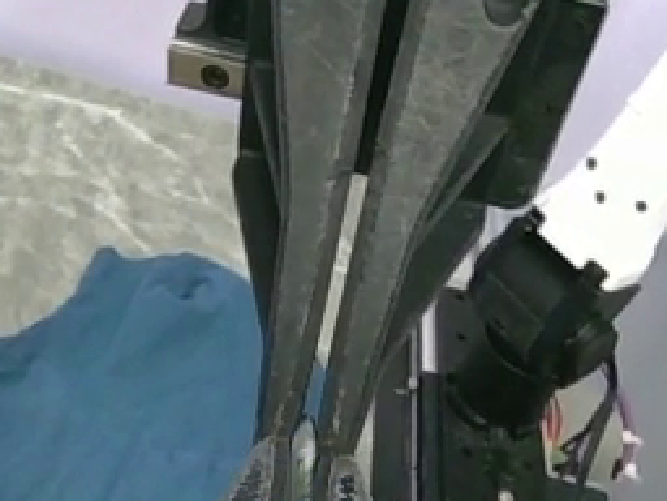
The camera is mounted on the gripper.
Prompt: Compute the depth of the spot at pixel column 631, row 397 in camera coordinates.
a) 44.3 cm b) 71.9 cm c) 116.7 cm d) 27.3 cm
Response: b

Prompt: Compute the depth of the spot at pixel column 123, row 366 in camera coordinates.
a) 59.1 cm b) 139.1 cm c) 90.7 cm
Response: a

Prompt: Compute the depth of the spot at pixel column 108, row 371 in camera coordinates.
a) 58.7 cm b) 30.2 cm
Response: a

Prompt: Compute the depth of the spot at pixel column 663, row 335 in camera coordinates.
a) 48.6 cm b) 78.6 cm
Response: b

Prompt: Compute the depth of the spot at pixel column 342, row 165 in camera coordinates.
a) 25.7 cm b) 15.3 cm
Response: b

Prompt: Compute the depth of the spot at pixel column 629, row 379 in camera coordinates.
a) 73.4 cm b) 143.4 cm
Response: a

